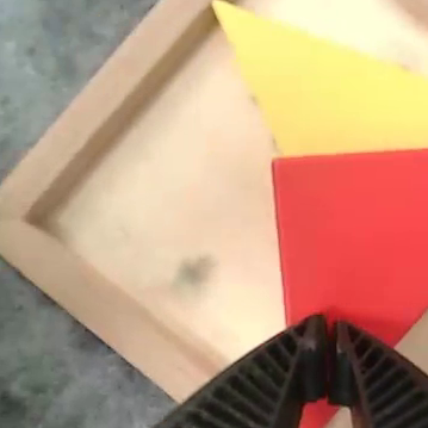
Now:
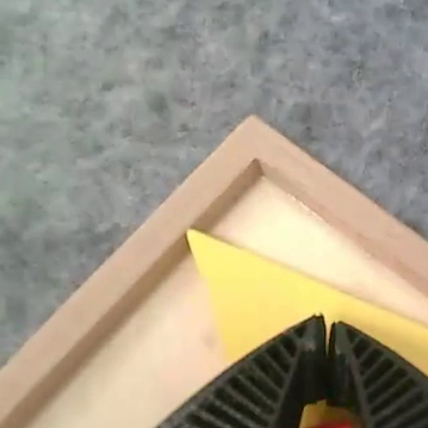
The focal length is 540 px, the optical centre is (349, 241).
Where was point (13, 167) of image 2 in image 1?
out of view
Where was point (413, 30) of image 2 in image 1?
out of view
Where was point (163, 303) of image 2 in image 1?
[209, 62]
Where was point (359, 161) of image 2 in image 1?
out of view
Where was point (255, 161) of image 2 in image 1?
out of view
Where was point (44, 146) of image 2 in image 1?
out of view
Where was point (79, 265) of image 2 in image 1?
[122, 22]
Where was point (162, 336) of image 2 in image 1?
[211, 95]
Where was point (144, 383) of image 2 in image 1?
[197, 138]
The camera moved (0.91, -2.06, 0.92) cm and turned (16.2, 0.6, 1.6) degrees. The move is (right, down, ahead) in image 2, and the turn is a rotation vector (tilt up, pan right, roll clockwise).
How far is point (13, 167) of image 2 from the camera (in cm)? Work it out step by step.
Match in image 1: out of view, so can't triangulate
Depth ≈ 15.5 cm
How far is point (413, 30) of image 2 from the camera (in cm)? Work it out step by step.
Match in image 1: out of view, so can't triangulate
Depth ≈ 17.2 cm
